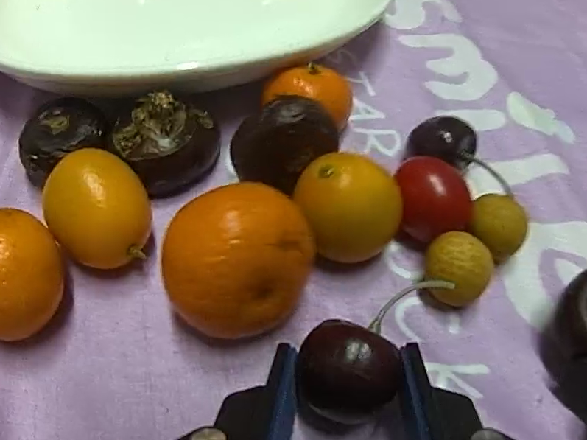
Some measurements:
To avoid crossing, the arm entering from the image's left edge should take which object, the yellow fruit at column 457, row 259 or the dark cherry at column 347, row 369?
the dark cherry
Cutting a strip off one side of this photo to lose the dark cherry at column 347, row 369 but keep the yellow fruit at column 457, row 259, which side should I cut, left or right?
left
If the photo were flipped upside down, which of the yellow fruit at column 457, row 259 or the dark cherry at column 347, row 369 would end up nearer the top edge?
the dark cherry
